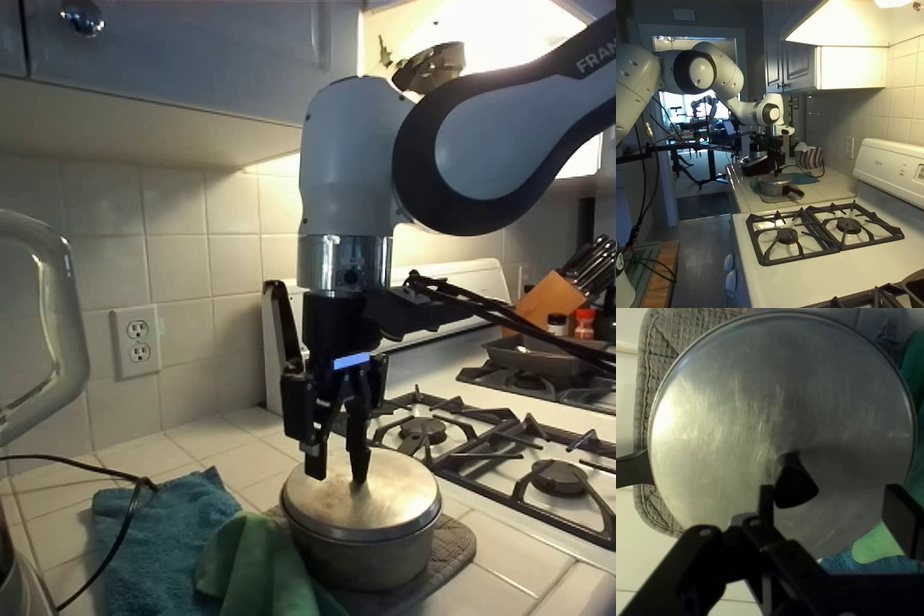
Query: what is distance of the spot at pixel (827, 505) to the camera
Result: The spot at pixel (827, 505) has a depth from the camera of 0.196 m.
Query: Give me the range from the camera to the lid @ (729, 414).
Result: The depth of the lid @ (729, 414) is 0.172 m.
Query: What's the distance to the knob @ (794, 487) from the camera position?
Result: Along the camera's viewing axis, the knob @ (794, 487) is 0.155 m out.
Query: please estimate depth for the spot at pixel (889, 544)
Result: Looking through the camera, the spot at pixel (889, 544) is about 0.245 m away.
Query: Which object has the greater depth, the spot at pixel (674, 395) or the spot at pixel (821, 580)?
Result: Comparing how far the spot at pixel (674, 395) and the spot at pixel (821, 580) are from the camera, the farther is the spot at pixel (674, 395).
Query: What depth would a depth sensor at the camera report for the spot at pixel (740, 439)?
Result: Looking through the camera, the spot at pixel (740, 439) is about 0.177 m away.
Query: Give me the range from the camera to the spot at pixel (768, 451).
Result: The spot at pixel (768, 451) appears at a camera distance of 0.179 m.
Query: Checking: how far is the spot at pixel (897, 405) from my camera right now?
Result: The depth of the spot at pixel (897, 405) is 0.178 m.
